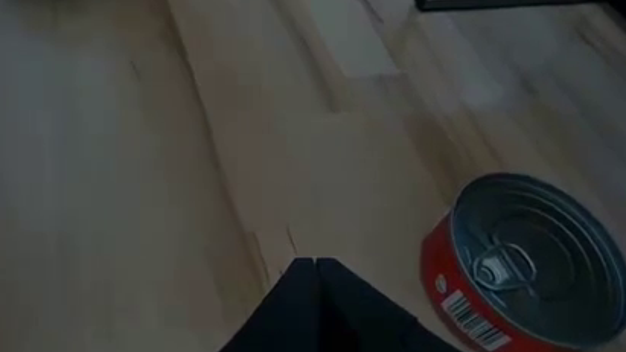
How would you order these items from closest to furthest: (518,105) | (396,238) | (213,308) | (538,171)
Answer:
(213,308) → (396,238) → (538,171) → (518,105)

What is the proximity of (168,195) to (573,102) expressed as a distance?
283 mm

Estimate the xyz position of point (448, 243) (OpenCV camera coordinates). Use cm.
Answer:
(5.8, 2.9, 22.2)

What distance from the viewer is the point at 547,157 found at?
0.316 meters

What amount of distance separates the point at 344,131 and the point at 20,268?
0.579 feet

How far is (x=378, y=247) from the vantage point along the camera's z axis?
24.4 cm

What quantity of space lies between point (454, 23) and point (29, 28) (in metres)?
0.287

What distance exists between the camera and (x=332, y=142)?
0.277 metres

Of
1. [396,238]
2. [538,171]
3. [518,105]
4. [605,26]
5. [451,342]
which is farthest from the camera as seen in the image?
[605,26]

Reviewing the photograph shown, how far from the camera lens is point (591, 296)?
0.221 metres

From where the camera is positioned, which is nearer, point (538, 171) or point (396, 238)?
point (396, 238)

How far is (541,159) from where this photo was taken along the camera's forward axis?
314 millimetres

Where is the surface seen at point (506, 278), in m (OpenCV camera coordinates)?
(0.081, 0.043, 0.216)

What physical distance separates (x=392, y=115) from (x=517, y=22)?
17.0 cm

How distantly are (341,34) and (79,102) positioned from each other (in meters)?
0.174

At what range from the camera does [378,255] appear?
24.1cm

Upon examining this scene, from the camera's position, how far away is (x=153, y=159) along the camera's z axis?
0.784 feet

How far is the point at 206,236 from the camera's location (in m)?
0.222

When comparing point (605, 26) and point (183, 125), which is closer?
point (183, 125)

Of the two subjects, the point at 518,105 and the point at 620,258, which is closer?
the point at 620,258

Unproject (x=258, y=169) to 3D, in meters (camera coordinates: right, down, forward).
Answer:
(-0.028, -0.003, 0.252)

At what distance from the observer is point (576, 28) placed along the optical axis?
41.9cm

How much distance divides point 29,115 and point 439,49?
262 mm
